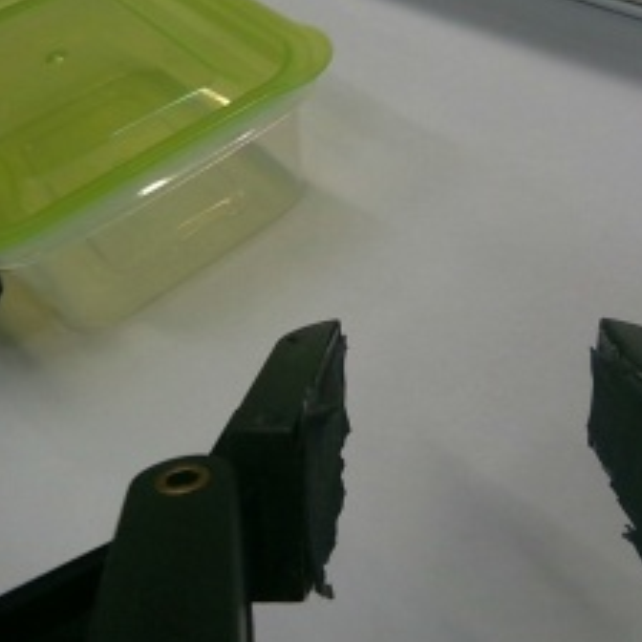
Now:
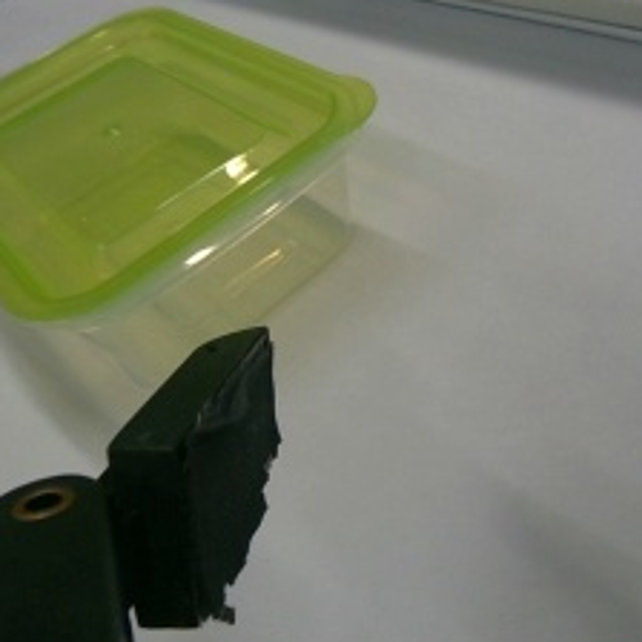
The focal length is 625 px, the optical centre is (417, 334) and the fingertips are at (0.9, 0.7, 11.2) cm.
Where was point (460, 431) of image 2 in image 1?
[402, 396]
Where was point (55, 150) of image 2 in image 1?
out of view
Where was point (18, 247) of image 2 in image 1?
out of view
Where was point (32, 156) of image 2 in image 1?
out of view
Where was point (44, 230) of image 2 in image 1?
out of view
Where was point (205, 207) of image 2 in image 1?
[147, 147]
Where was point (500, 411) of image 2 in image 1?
[442, 379]
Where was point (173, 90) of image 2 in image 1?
[125, 20]
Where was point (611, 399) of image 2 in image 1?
[548, 373]
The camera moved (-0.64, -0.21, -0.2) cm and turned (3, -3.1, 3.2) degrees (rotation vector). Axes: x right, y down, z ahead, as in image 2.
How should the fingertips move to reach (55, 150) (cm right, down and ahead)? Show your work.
Same point in image 1: out of view, so can't triangulate
Depth by eye: about 20.8 cm
Right of the camera = (x - centre x) * depth / focal length = (55 - 417) * 20.8 / 625 = -12.0 cm
Down from the camera = (y - centre y) * depth / focal length = (150 - 334) * 20.8 / 625 = -6.1 cm
From the fingertips = (right, down, depth) - fingertips = (-12.0, -6.1, 20.8) - (0.9, 0.7, 11.2) = (-12.9, -6.8, 9.6) cm
If I closed now, would that point be between the fingertips? no
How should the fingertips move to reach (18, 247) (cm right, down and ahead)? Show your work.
Same point in image 1: out of view, so can't triangulate
Depth by eye: about 17.2 cm
Right of the camera = (x - centre x) * depth / focal length = (18 - 417) * 17.2 / 625 = -11.0 cm
Down from the camera = (y - centre y) * depth / focal length = (247 - 334) * 17.2 / 625 = -2.4 cm
From the fingertips = (right, down, depth) - fingertips = (-11.0, -2.4, 17.2) - (0.9, 0.7, 11.2) = (-11.9, -3.1, 6.0) cm
If I closed now, would that point be between the fingertips? no
